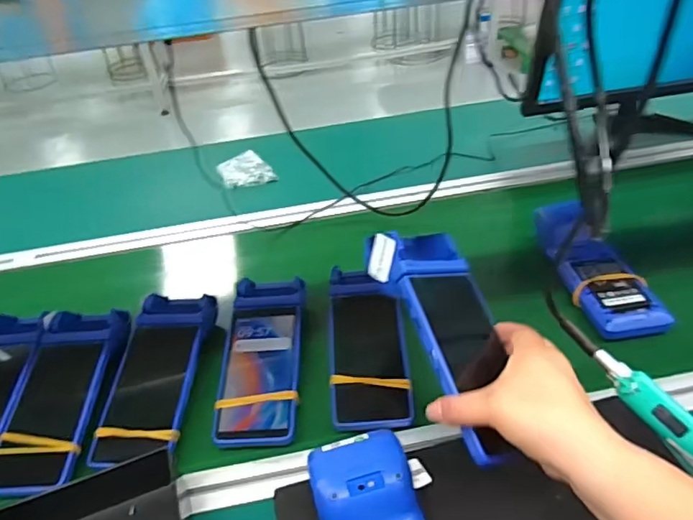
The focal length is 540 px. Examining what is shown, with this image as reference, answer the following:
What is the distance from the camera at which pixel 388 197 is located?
2.697 feet

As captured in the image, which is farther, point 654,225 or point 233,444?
point 654,225

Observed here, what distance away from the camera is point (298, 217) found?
2.771 feet

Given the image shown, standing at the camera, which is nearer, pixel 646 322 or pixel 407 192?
pixel 646 322

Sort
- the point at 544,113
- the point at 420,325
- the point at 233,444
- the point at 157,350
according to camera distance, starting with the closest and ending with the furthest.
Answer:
1. the point at 420,325
2. the point at 233,444
3. the point at 544,113
4. the point at 157,350

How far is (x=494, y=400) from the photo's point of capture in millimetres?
384

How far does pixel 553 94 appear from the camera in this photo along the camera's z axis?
0.89 meters

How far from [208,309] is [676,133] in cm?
86.2

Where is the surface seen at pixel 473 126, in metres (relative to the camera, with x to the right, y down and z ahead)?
(0.222, -0.233, 0.947)

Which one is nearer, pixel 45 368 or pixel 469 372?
pixel 469 372

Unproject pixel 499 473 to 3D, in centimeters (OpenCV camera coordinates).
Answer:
(13.5, 18.9, 47.8)

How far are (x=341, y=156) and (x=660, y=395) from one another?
943 millimetres

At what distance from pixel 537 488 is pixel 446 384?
13.7 cm

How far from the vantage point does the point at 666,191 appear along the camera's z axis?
53.40 inches

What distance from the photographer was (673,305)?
143.3cm

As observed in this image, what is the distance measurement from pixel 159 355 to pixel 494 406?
2.544ft

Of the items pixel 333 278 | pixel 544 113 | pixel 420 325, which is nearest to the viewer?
pixel 420 325

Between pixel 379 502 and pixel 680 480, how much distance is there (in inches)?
8.21

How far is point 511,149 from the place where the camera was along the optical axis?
940 millimetres

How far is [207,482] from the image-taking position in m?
0.50

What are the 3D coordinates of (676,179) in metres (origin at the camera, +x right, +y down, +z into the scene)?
(0.803, -0.197, 1.322)

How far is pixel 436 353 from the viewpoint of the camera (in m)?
0.43

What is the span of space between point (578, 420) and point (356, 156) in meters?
0.98
